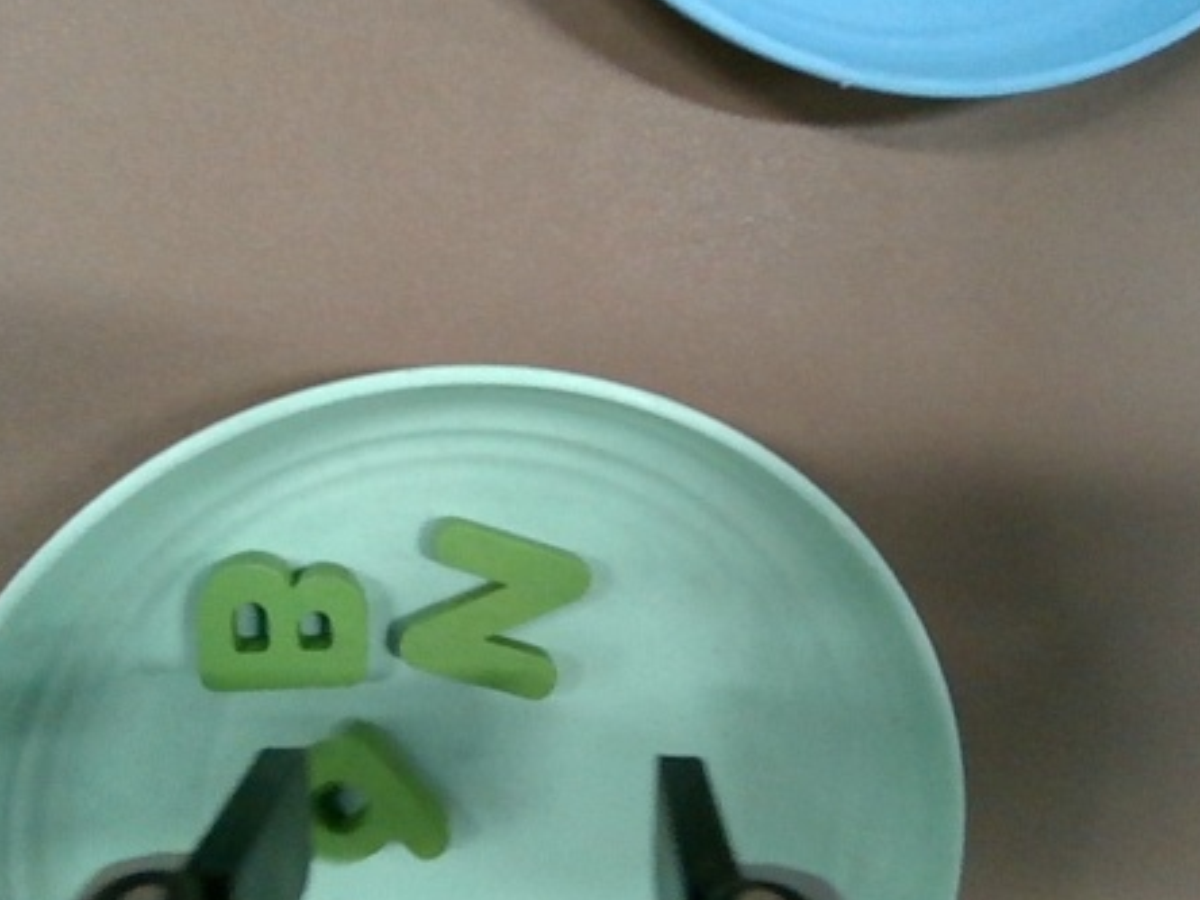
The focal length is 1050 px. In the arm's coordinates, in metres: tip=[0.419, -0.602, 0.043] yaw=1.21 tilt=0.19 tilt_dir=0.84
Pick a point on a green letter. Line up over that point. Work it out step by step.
Green letter: at (450, 639)
Where the gripper would land: (456, 730)
Error right in the image: about -0.002 m
Error up in the image: about 0.022 m
Image right, in the arm's axes = (cos(yaw), sin(yaw)) = (cos(1.21), sin(1.21)) = (0.353, 0.936)
Image up, in the arm's axes = (-sin(yaw), cos(yaw)) = (-0.936, 0.353)
Move = error right * image right + error up * image up = -0.002 * (0.353, 0.936) + 0.022 * (-0.936, 0.353) = (-0.021, 0.006) m
New position = tip + move = (0.419, -0.602) + (-0.021, 0.006) = (0.398, -0.596) m
Length of the move = sqrt((-0.021)^2 + 0.006^2) = 0.022 m
Lined up already (within 0.02 m)? 0.022 >= 0.02, so no
